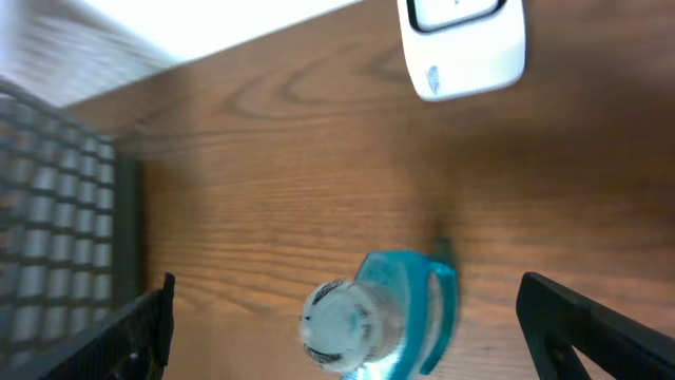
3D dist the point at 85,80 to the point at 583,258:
28 inches
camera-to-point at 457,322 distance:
10 inches
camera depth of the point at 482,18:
10 inches
